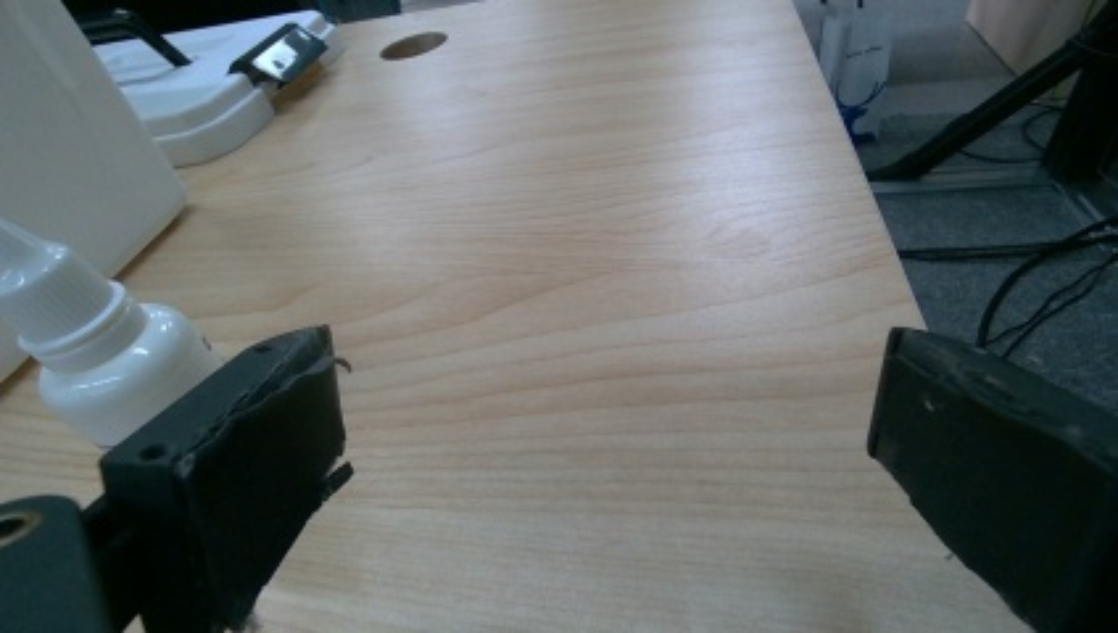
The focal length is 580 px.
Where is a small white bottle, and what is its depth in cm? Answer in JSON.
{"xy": [122, 352], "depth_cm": 11.9}
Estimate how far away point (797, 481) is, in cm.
12.4
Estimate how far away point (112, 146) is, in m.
0.233
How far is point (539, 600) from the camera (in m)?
0.116
